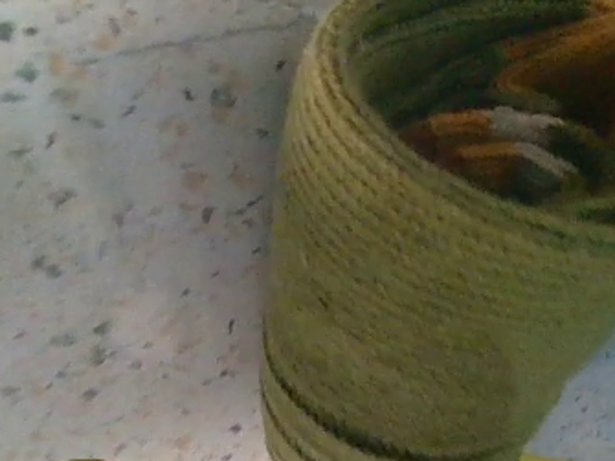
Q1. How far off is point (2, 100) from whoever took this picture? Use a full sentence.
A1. Along the camera's viewing axis, point (2, 100) is 9.4 cm out.

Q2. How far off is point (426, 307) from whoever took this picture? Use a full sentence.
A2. Along the camera's viewing axis, point (426, 307) is 8.7 cm out.

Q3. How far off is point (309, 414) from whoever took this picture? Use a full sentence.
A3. Along the camera's viewing axis, point (309, 414) is 10.5 cm out.

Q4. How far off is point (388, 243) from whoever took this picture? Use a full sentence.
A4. Along the camera's viewing axis, point (388, 243) is 8.4 cm out.

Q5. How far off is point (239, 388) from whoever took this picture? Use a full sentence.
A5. Along the camera's viewing axis, point (239, 388) is 14.6 cm out.

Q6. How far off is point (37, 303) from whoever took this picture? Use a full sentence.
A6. Along the camera's viewing axis, point (37, 303) is 11.5 cm out.

